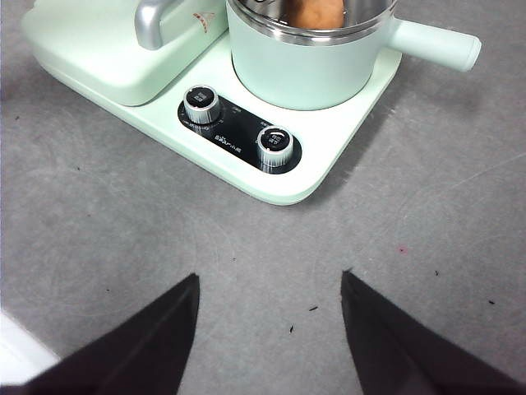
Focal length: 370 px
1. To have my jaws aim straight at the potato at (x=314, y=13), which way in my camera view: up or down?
Shift up.
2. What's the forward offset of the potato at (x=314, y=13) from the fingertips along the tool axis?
I'd say 260 millimetres.
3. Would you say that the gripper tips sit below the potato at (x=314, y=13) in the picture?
Yes.
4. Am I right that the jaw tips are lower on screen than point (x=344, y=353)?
No.
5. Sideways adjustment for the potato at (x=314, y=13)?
Approximately 39 millimetres right.
